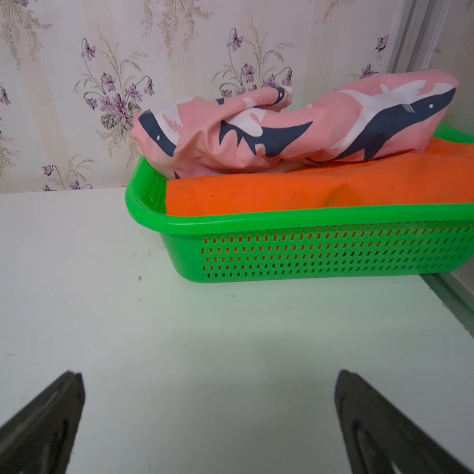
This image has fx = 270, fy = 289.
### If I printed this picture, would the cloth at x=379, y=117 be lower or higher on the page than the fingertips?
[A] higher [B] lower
[A]

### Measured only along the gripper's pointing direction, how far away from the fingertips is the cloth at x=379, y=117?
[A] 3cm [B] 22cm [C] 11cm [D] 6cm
[B]

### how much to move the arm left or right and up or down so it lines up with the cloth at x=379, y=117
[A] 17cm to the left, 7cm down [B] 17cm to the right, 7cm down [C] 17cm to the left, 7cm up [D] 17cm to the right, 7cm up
[D]

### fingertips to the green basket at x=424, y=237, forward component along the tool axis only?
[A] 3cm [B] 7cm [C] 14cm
[C]

